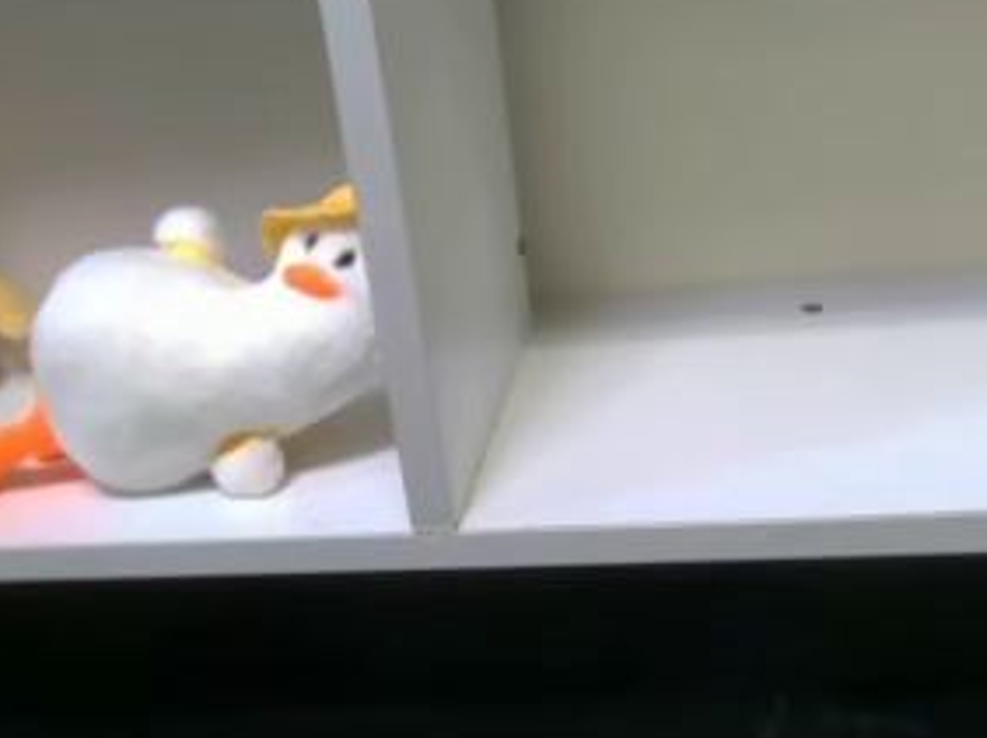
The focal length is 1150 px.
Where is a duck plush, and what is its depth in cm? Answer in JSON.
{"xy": [201, 358], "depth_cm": 34.8}
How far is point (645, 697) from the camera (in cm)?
38.9
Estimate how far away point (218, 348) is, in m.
0.349
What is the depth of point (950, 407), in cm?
35.6
